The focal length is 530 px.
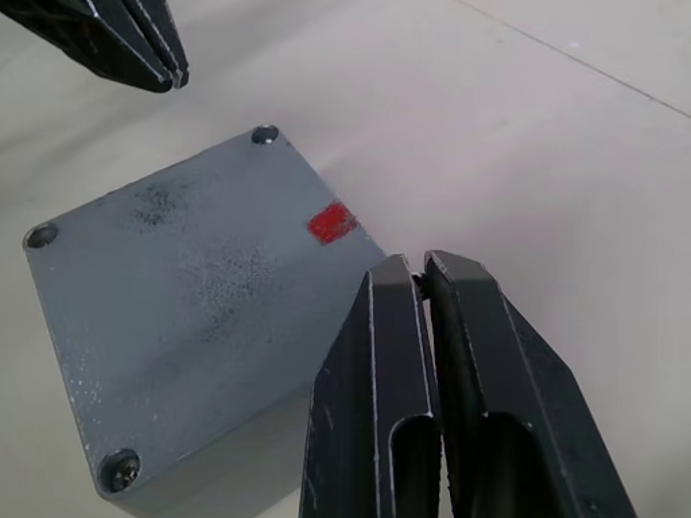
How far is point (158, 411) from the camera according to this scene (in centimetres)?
10.4

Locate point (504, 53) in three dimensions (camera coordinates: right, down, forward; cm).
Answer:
(8.3, -10.8, 27.3)

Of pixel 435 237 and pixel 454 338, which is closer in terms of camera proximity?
pixel 454 338

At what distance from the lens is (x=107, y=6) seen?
0.12 meters

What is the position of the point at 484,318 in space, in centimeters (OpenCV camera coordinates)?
(1.9, 0.8, 7.3)

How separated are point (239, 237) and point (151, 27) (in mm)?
53

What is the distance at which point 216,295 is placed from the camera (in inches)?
4.72

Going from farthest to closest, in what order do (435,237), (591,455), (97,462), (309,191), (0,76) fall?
(0,76) → (435,237) → (309,191) → (97,462) → (591,455)

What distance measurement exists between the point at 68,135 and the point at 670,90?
0.29 m

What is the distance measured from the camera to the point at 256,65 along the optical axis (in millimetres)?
277

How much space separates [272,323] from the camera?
0.11 m

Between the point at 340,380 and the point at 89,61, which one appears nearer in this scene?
the point at 340,380

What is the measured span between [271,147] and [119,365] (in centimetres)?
7.1

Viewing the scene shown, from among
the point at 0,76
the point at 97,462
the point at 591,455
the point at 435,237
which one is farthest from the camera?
the point at 0,76

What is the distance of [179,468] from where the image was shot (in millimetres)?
99

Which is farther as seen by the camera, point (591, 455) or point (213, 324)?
point (213, 324)

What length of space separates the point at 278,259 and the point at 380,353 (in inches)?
2.41

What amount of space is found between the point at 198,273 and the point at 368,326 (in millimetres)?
62

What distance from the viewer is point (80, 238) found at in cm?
13.4

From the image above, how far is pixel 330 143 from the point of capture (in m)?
0.23

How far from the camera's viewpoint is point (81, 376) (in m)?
0.11

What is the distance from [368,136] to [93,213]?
13.0 centimetres

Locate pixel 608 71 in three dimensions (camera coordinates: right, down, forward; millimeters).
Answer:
(132, -94, 260)
